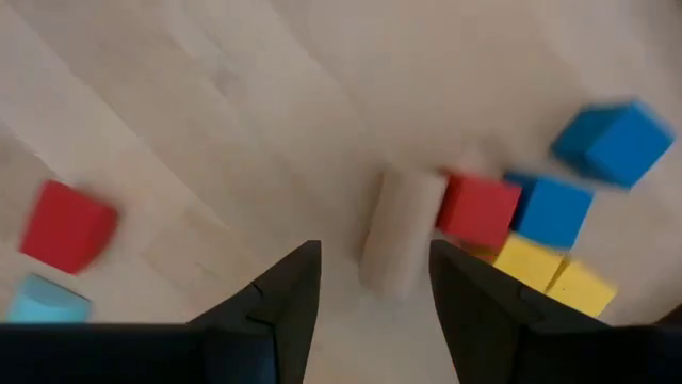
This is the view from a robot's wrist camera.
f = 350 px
The axial distance from the jaws to the red block located at [71, 223] is 0.05 m.
In the left-right direction, the pale tan wooden cylinder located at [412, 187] is displaced from the claw by 0.02 m right.
The sideways correction needed to align the end effector with the red block located at [71, 223] is 0.14 m left.
The approach depth from the fingertips to the pale tan wooden cylinder is about 0.05 m.
